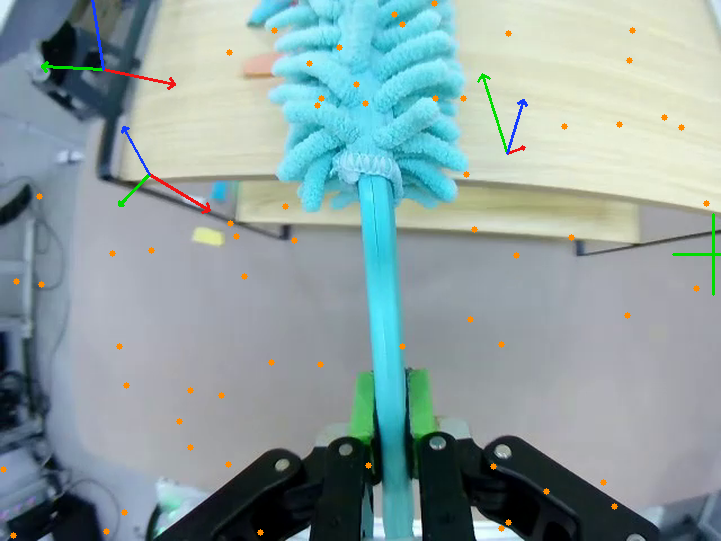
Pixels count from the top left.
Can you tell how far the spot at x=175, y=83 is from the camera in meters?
0.201 m
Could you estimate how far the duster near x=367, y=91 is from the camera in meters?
0.122 m
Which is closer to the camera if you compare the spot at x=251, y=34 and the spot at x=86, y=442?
The spot at x=251, y=34
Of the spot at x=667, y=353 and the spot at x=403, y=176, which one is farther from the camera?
The spot at x=667, y=353
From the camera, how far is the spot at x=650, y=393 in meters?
0.484 m
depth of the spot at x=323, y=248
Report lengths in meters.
0.536 m
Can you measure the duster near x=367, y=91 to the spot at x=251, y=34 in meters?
0.126 m
